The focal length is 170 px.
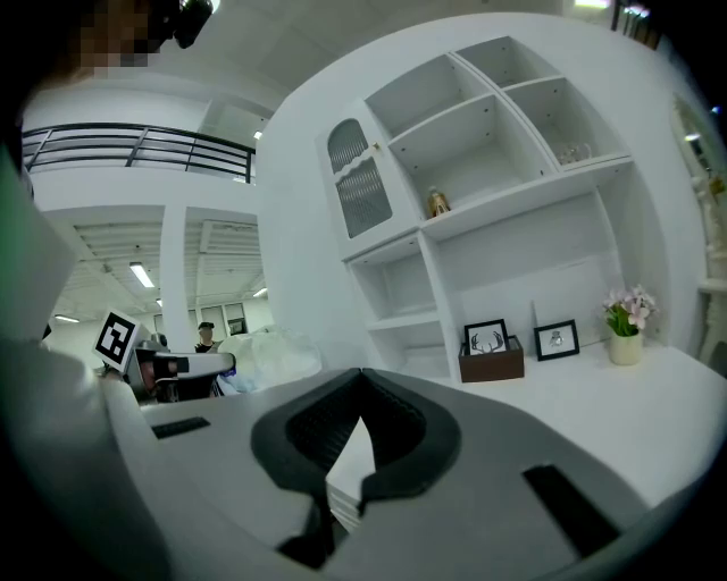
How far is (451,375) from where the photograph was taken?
1.416 feet

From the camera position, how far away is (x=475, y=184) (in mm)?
525

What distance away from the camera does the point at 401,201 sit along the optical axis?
460mm

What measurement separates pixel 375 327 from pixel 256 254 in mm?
3454

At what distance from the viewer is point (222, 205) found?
1.427 metres

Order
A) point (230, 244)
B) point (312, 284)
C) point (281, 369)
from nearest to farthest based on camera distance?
point (281, 369) → point (312, 284) → point (230, 244)

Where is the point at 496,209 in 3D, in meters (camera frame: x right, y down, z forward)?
(0.382, -0.225, 0.395)

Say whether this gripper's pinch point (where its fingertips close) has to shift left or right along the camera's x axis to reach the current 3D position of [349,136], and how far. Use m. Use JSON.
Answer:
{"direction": "left", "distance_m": 0.052}

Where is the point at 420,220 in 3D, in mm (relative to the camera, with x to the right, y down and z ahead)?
(168, -199, 476)

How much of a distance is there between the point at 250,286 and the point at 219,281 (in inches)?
47.12

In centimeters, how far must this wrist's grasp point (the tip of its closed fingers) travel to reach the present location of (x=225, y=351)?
20.6

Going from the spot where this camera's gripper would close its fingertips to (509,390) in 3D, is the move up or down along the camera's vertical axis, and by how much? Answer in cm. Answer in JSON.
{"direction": "down", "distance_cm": 23.4}

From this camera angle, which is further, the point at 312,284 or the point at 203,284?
the point at 203,284

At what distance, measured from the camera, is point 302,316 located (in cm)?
126.3

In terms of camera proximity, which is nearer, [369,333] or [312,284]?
[369,333]

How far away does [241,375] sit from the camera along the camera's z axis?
0.569 feet

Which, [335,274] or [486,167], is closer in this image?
[486,167]

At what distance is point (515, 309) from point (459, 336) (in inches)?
9.13

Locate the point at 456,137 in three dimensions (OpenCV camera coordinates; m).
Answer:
(0.326, -0.533, 0.449)

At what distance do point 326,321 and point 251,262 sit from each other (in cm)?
333.0

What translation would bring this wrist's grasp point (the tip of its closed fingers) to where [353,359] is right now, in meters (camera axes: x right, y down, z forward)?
(-0.054, 0.374, 0.869)

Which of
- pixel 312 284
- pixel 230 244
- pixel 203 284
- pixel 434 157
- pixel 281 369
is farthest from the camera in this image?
pixel 203 284

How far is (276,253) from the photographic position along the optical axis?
146.0cm

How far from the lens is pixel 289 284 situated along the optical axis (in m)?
1.350

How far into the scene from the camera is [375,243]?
1.718 feet

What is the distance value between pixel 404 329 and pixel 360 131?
847 millimetres

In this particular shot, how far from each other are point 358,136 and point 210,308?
23.955 ft
